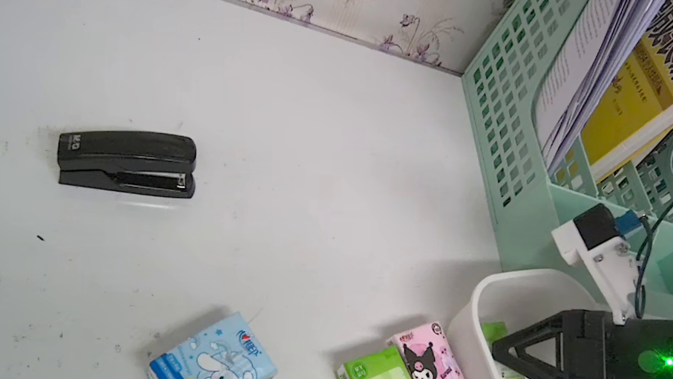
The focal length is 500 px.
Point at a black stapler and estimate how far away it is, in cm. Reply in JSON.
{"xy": [140, 163], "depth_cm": 39.8}
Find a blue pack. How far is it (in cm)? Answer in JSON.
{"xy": [220, 364], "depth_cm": 35.9}
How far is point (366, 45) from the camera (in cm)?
70.7
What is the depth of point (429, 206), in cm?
56.6
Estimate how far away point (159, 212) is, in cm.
42.4
